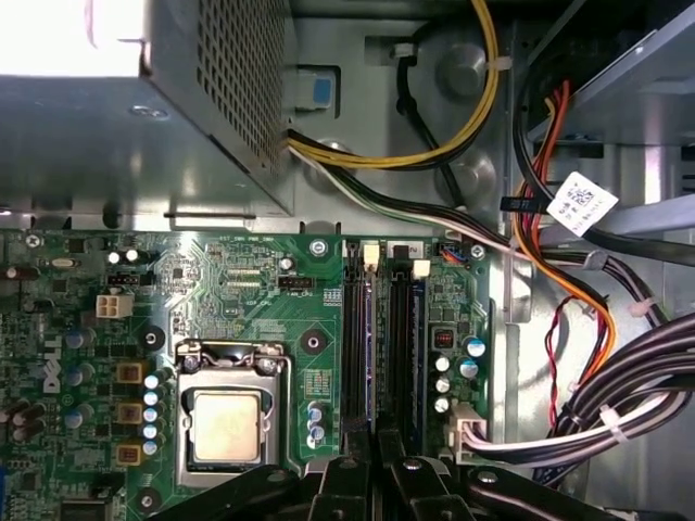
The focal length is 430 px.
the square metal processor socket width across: 0.03 m
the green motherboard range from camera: 0.20 m
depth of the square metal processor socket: 0.19 m
